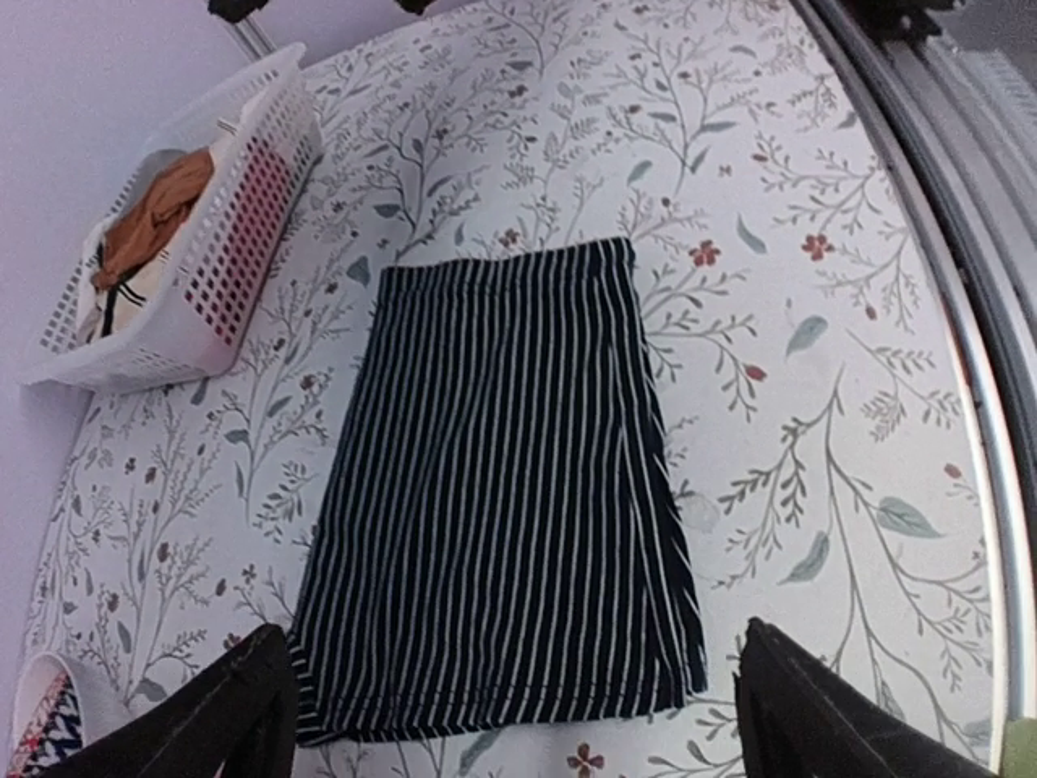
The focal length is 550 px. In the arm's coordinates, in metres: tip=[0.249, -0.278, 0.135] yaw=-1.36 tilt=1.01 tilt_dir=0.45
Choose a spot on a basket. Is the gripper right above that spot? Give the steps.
Basket: pixel (185, 336)
Going straight down, the gripper lands at: (626, 662)
Error right in the picture ≈ -0.261 m
Error up in the picture ≈ 0.185 m
Picture right, in the arm's axes = (cos(yaw), sin(yaw)) = (cos(-1.36), sin(-1.36)) = (0.209, -0.978)
Picture up, in the arm's axes = (-sin(yaw), cos(yaw)) = (0.978, 0.209)
Move = error right * picture right + error up * picture up = -0.261 * (0.209, -0.978) + 0.185 * (0.978, 0.209) = (0.126, 0.294) m
New position = tip + move = (0.249, -0.278) + (0.126, 0.294) = (0.375, 0.016) m
Distance to move = sqrt(0.126^2 + 0.294^2) = 0.320 m
Lined up (within 0.02 m)? 0.320 >= 0.02, so no
